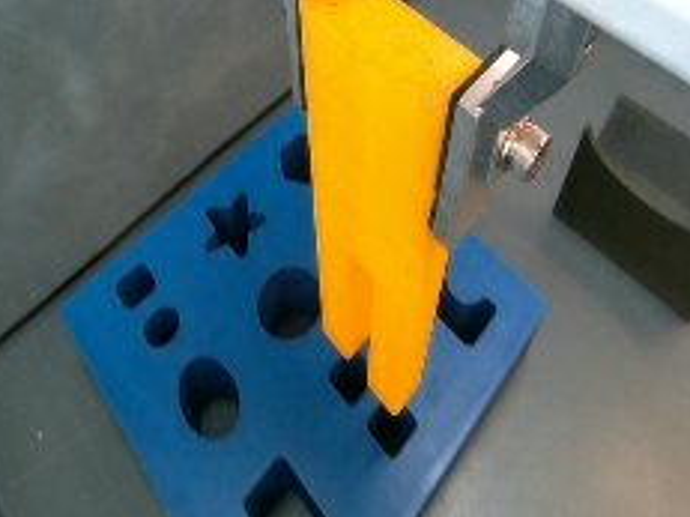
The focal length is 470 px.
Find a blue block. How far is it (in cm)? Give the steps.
Pixel: (207, 321)
Opposite edges: (114, 257), (435, 487)
Size in the image = sqrt((435 - 114)**2 + (487 - 257)**2) = 395 px
Actual size ~ 23.7 cm
Distance = focal length * actual size / size in the image = 470 * 23.7 / 395 = 28.2 cm
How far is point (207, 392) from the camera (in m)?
0.316
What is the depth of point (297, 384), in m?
0.278
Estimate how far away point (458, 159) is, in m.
0.115
